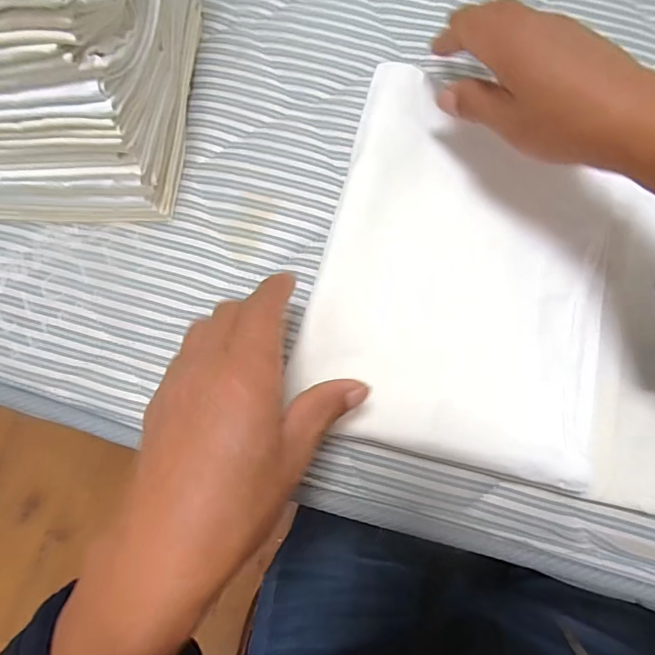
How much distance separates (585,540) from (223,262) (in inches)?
11.70

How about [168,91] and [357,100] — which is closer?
[168,91]

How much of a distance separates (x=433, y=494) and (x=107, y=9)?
333 mm

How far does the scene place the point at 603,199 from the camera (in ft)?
1.084

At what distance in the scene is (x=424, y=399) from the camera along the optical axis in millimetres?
295

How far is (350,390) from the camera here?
0.248m

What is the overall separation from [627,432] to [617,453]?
0.015 metres

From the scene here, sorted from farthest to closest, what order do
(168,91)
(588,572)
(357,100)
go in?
1. (357,100)
2. (168,91)
3. (588,572)

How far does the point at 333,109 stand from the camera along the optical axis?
0.357 m

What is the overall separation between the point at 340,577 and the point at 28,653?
288 mm

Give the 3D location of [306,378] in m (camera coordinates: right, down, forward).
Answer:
(-0.014, 0.032, 0.291)

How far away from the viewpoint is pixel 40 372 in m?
0.313

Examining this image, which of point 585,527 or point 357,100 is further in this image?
point 357,100

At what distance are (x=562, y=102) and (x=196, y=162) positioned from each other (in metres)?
0.246

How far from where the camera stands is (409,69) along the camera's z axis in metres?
0.335

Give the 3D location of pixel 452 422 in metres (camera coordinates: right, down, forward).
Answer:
(0.078, 0.060, 0.289)

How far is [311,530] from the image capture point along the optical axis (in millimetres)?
466

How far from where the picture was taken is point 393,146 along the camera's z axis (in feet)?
1.065

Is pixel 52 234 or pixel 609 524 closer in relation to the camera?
pixel 609 524

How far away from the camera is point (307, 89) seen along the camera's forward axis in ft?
1.185

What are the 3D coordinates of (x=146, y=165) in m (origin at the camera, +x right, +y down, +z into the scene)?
(-0.114, -0.102, 0.291)

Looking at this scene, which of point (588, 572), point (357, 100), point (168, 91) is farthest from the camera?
point (357, 100)

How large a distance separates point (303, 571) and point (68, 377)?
0.288 m
